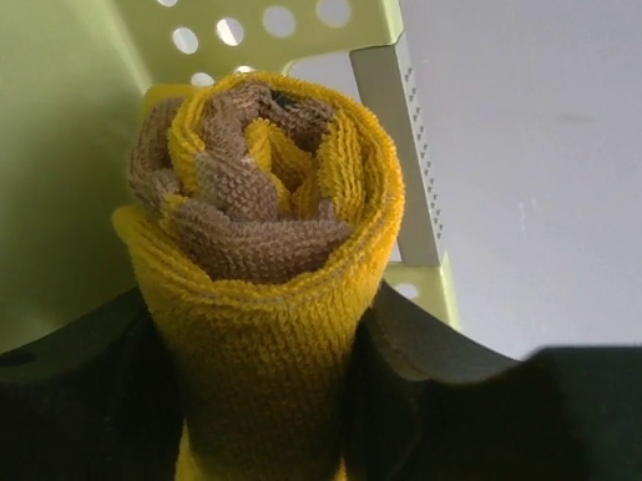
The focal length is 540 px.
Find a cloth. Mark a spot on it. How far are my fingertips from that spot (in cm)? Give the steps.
Where the fingertips would meet: at (265, 256), depth: about 14.9 cm
Cloth: at (258, 226), depth: about 8.6 cm
Forward = object depth - fingertip depth = 8.6 - 14.9 = -6.3 cm
Right of the fingertips: about 0.2 cm
Down from the fingertips: about -1.2 cm
Straight-line distance = sqrt(forward^2 + right^2 + down^2) = sqrt((-6.3)^2 + 0.2^2 + (-1.2)^2) = 6.4 cm
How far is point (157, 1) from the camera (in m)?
0.153
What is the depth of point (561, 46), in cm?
18.5
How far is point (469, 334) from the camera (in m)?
0.327
